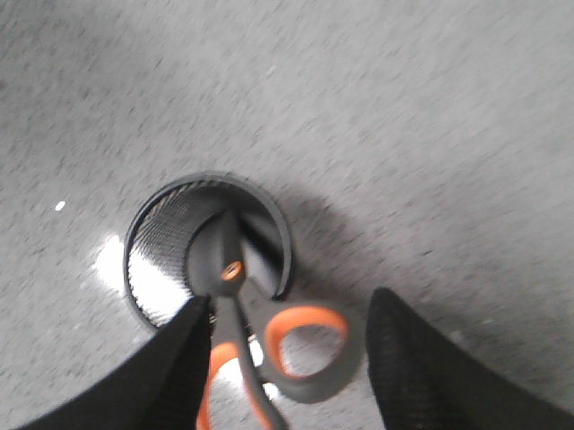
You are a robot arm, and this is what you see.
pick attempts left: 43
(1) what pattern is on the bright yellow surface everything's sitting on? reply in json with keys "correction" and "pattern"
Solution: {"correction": "the surface is grey, not bright yellow", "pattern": "speckled"}
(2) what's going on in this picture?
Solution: a robot gripper is over a speckled grey surface, close to a round dark mesh holder and scissors with grey and orange handles.
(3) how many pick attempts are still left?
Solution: there are 43 pick attempts left.
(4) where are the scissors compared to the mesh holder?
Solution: the scissors are in the mesh holder, with their handles sticking out.
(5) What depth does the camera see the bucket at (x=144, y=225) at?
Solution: 23.8 cm
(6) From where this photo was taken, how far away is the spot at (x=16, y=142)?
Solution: 35.2 cm
